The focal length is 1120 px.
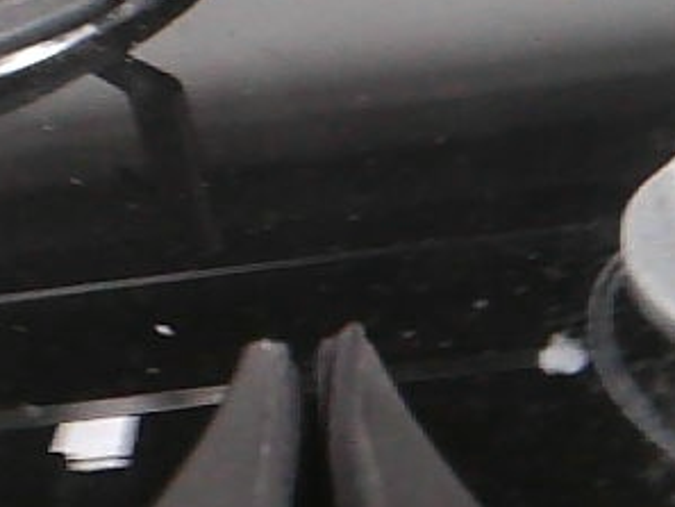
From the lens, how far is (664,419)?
6.65 inches

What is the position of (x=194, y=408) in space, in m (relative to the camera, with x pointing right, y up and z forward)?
(-0.023, -0.025, 0.187)

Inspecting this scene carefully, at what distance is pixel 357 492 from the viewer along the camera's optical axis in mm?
87

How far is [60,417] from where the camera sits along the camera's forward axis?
191 mm

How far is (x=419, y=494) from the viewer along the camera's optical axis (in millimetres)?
87

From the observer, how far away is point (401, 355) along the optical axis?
7.46 inches

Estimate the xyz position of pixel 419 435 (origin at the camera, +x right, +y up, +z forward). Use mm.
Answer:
(7, -15, 96)

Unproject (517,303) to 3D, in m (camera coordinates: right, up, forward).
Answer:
(0.031, -0.008, 0.195)

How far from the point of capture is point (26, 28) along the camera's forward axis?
277 millimetres

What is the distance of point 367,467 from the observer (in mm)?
90

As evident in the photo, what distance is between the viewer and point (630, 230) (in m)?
0.161

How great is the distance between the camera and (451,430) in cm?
17.4
